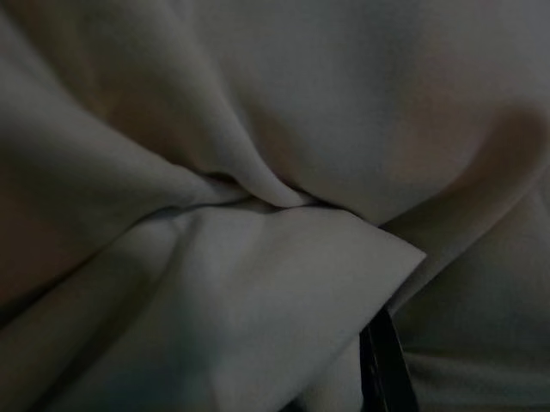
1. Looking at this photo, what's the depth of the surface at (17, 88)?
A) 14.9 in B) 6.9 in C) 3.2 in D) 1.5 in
C)
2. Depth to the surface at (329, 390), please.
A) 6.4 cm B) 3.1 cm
A)
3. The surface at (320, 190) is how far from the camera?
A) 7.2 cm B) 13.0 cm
A)
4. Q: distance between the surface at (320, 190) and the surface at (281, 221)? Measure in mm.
10 mm
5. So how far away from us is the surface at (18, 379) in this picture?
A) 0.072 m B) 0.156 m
A)
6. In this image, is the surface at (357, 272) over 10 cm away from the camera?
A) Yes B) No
B)
